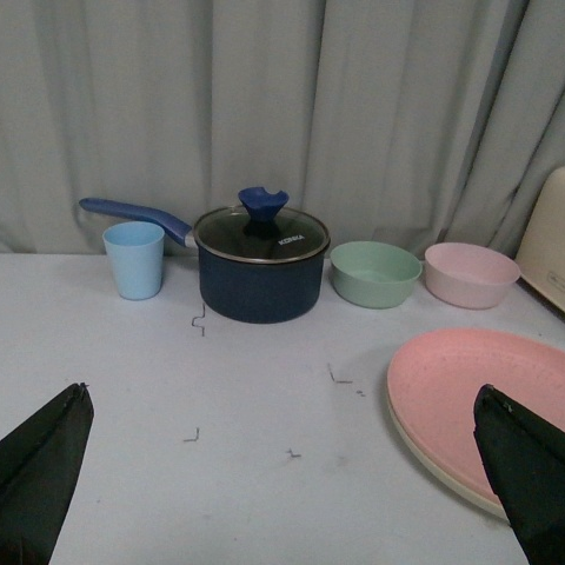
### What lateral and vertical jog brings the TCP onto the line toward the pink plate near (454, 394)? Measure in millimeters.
right by 211 and down by 248

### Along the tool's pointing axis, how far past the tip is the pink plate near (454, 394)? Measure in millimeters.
265

